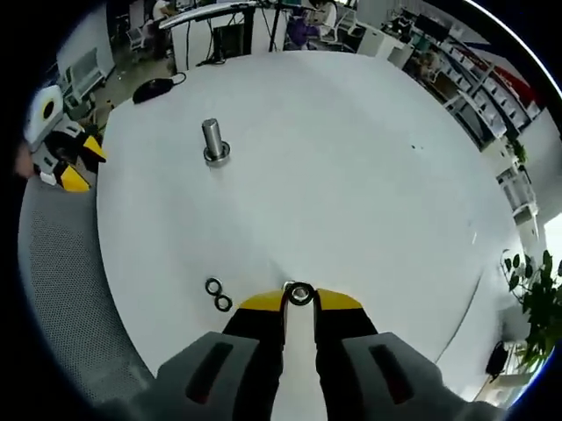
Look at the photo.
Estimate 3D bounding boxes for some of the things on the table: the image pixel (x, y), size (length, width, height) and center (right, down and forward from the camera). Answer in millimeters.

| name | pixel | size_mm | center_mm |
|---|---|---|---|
| silver metal bolt | [216, 153] | [34, 25, 68] | [-81, -78, 207] |

